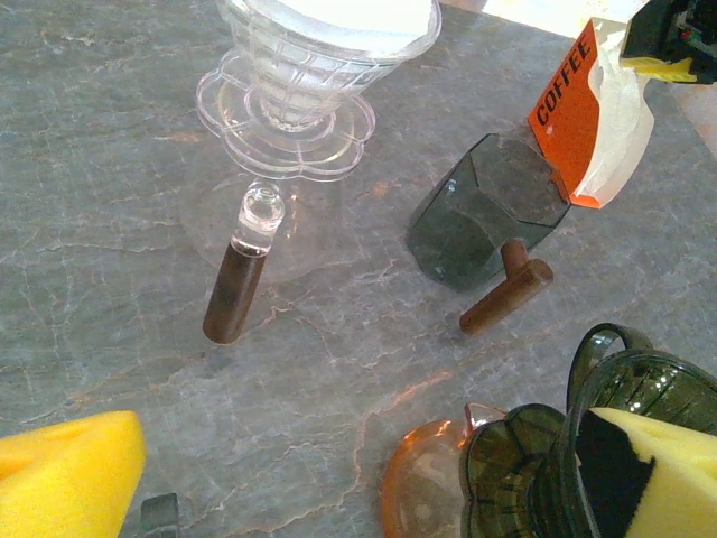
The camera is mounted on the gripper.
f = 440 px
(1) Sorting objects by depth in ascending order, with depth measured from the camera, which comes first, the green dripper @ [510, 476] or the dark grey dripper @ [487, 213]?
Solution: the green dripper
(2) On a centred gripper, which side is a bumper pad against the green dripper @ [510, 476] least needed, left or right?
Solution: left
